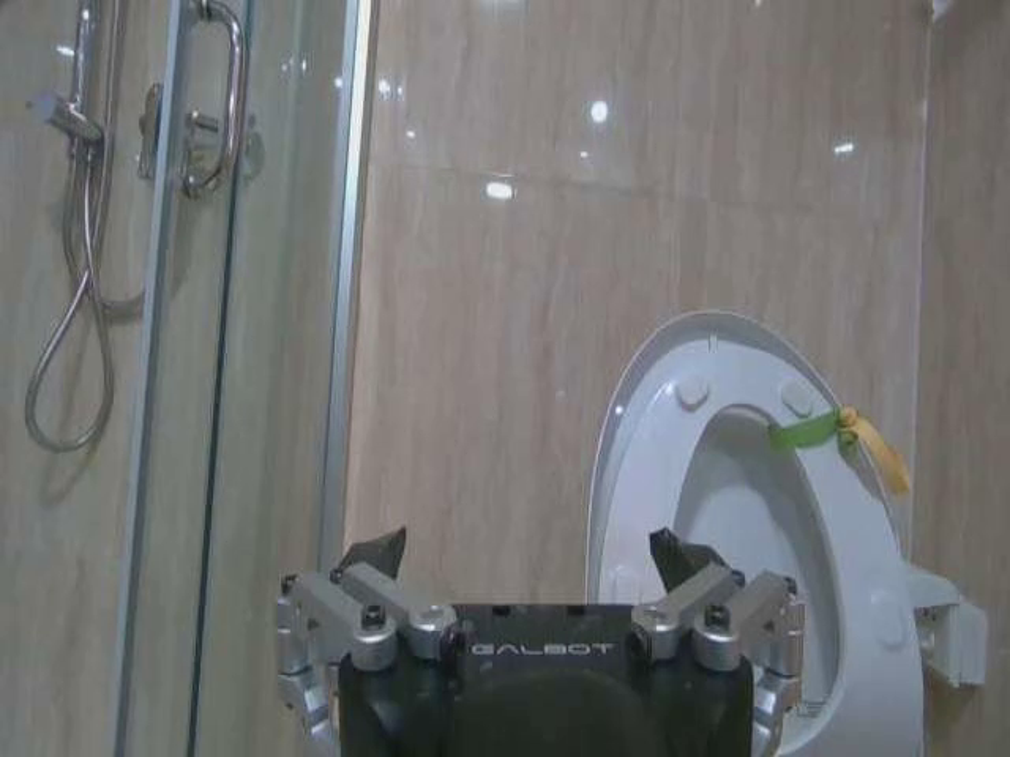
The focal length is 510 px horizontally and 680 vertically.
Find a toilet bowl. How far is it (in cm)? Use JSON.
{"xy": [822, 536], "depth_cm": 60.0}
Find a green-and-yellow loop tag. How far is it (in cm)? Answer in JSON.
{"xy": [843, 425], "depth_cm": 60.3}
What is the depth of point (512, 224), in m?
0.958
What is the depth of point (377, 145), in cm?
96.3
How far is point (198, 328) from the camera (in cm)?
56.4
